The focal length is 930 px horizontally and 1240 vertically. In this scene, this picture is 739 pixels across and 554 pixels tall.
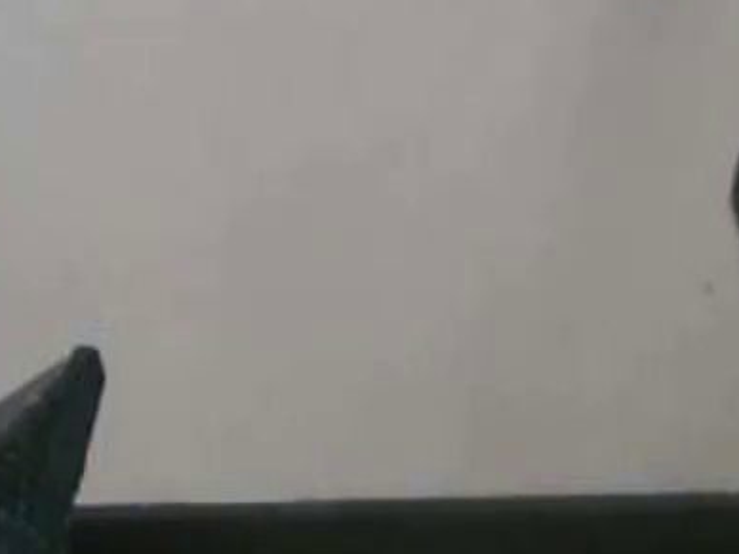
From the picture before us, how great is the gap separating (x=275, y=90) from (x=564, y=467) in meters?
0.27

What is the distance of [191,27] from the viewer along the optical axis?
535 millimetres

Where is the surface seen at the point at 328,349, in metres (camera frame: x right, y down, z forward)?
(-0.026, 0.035, 0.602)

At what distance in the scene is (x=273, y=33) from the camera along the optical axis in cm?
53.5

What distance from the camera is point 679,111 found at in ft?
1.77

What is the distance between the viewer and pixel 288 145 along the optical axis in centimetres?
55.7

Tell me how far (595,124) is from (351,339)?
18.3 cm

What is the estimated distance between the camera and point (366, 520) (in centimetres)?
63.5

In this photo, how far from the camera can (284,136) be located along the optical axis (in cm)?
55.6

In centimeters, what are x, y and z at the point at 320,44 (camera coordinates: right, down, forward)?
(-2.7, -10.0, 53.5)

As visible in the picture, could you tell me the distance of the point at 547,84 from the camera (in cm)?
53.7

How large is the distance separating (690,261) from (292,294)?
249 mm

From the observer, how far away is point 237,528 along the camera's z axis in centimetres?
64.2

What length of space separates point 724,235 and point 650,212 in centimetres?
4.8

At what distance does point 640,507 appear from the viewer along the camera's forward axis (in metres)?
0.63

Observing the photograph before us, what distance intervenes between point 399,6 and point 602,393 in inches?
9.19

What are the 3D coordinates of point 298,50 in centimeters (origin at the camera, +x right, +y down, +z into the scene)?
(-4.1, -9.7, 53.7)

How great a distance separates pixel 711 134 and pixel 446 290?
6.84 inches
